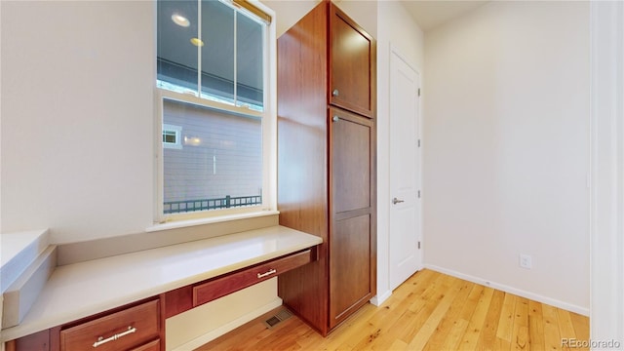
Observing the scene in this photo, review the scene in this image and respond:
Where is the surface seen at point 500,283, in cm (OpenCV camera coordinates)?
(188, 107, 220)

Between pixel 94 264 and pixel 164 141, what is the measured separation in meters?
0.75

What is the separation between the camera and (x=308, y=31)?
5.44 feet

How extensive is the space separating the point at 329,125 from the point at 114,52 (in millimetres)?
1267

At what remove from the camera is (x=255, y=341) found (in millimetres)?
1528

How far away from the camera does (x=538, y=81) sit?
2.02m

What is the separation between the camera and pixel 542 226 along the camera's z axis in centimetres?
200

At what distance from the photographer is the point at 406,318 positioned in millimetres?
1778

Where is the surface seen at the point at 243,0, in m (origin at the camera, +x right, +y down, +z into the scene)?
(-0.54, -1.38, 1.74)

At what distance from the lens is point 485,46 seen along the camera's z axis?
7.59 feet

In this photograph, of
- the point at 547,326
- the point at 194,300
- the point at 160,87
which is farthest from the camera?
the point at 547,326

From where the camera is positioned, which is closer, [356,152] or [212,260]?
[212,260]

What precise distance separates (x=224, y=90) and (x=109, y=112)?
748 mm

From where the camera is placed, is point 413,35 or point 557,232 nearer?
point 557,232

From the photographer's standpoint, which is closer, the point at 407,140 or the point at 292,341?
the point at 292,341

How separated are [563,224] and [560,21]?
1.75 metres

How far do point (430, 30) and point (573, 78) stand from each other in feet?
4.83

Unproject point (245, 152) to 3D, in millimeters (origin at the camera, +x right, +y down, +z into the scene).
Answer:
(-551, -189, 1828)

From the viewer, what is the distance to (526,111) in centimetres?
208

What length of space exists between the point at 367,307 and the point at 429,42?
9.97 ft

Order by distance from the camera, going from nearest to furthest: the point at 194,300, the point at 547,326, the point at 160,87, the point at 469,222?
the point at 194,300, the point at 160,87, the point at 547,326, the point at 469,222

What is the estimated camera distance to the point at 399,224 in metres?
2.31

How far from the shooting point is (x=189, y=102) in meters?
1.53
